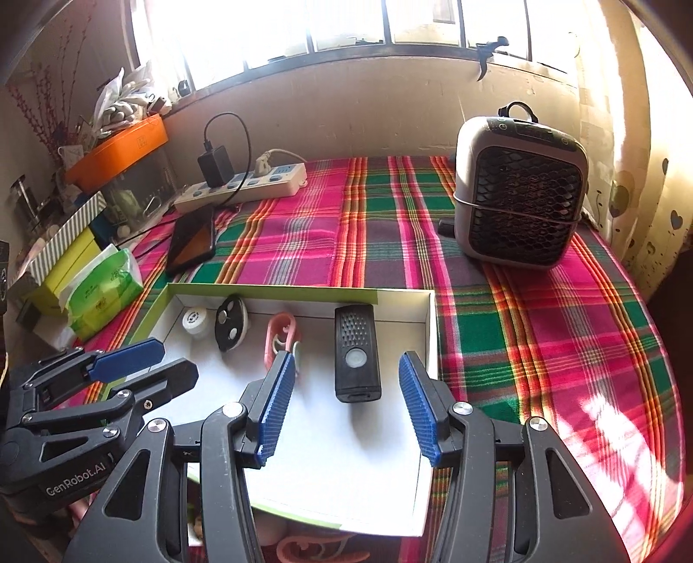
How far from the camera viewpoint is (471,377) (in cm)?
16.1

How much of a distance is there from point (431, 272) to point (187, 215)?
39.0 cm

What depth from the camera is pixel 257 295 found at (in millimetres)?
205

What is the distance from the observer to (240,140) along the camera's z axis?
0.47 m

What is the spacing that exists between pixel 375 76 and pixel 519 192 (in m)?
0.37

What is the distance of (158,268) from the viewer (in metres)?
0.31

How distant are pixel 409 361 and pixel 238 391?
0.436 ft

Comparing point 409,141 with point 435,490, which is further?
point 409,141

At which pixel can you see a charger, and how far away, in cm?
(241, 184), 37.0 cm

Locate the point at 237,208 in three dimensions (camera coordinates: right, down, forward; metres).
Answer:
(-0.168, -0.129, 0.378)

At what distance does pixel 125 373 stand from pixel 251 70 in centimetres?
54.0

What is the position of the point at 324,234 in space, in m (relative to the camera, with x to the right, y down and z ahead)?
(-0.022, -0.061, 0.288)

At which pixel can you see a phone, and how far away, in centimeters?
(193, 245), 31.1 centimeters

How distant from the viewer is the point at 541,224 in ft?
0.56

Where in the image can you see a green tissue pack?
[104,294]

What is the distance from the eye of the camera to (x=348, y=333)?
173 millimetres

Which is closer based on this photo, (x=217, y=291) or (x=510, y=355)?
(x=510, y=355)

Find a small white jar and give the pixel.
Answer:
[194, 321]

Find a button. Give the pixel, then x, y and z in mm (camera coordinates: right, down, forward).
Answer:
(356, 354), at (7, 40, 161)

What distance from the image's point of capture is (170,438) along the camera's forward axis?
6.0 centimetres

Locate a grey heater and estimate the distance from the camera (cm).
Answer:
[520,190], 16.3 cm

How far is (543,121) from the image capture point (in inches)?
13.13
